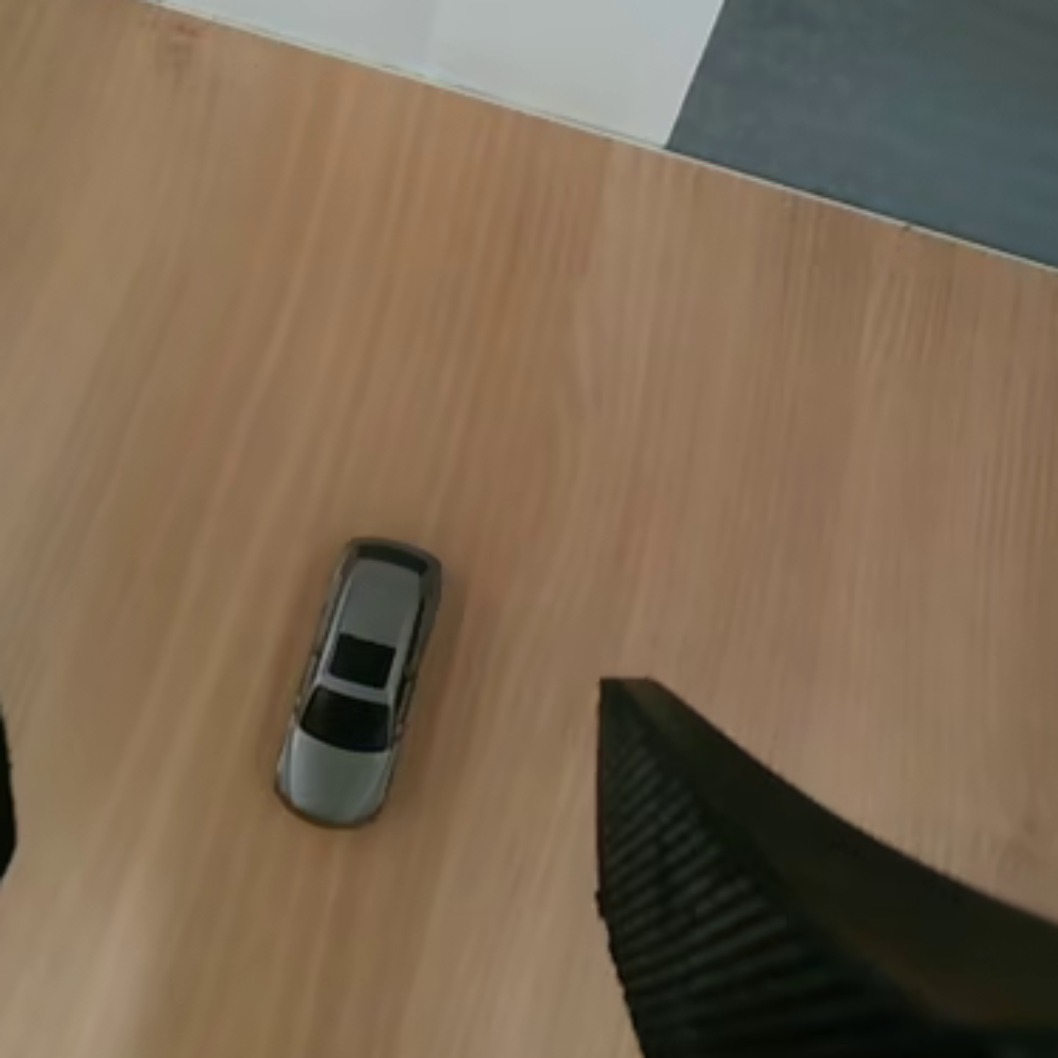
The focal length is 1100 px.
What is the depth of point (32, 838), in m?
0.251
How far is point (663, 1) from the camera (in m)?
0.300
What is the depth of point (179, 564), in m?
0.275
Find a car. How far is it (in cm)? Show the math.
Pixel: (352, 705)
Opposite edges: (320, 821), (396, 545)
Size in the image = √((396 − 320)² + (821 − 545)²) = 286 px
Real size ≈ 6.5 cm
Distance from the camera = focal length × real size / size in the image = 1100 × 6.5 / 286 = 25.0 cm
